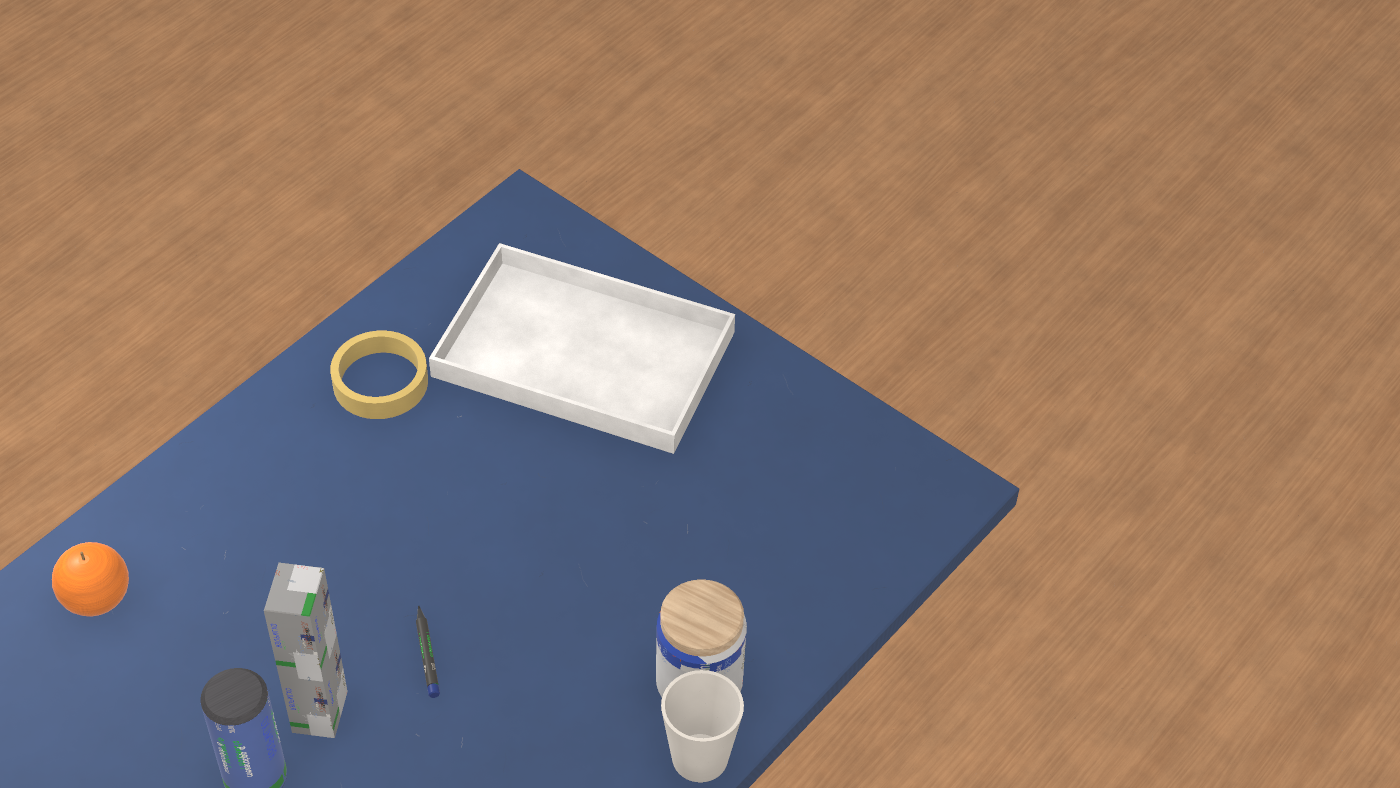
The tray at column 584, row 347 is more remote from the camera than the cup at column 701, row 717 by 0.29 m.
As for the box at column 306, row 649 and pixel column 837, row 198, the farther away is pixel column 837, row 198.
From the viewpoint of this photo, pixel column 733, row 691 is 1.82 m away.
Pixel column 934, row 673 sits deeper in the scene than pixel column 659, row 318, by 0.62 m.
Measured point to point, the cup at column 701, row 717 and the tray at column 584, row 347 are 0.45 m apart.
Pixel column 587, row 302 sits 2.20 m from the camera.
